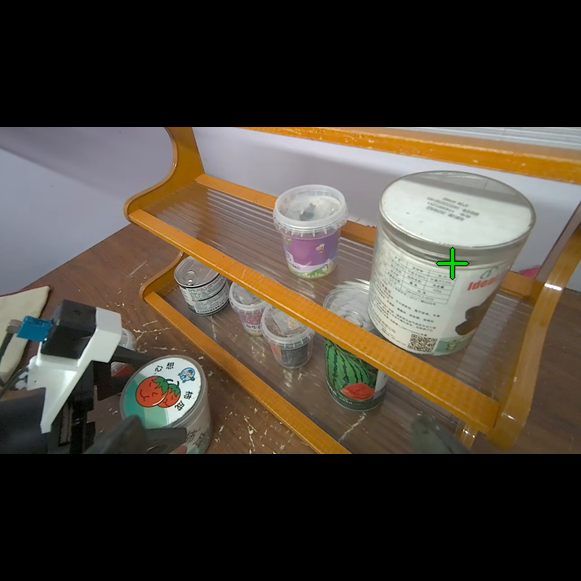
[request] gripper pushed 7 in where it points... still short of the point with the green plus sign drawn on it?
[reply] no
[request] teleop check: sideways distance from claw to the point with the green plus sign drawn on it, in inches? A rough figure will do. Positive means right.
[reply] +4
